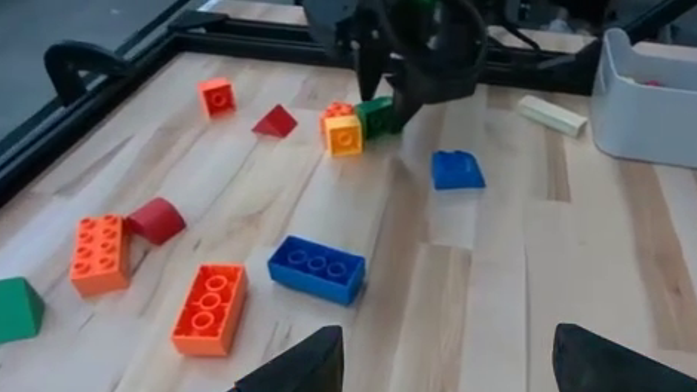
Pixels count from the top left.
In the real scene, the red block at (156, 221) and the small green block at (11, 306) are separated by 4.4 inches, point to point.
Measured along its longest side, the thin blue block at (312, 268) is about 2.7 inches.
The thin blue block at (312, 268) measures 1.4 inches across.
The width of the red block at (156, 221) is 1.4 inches.
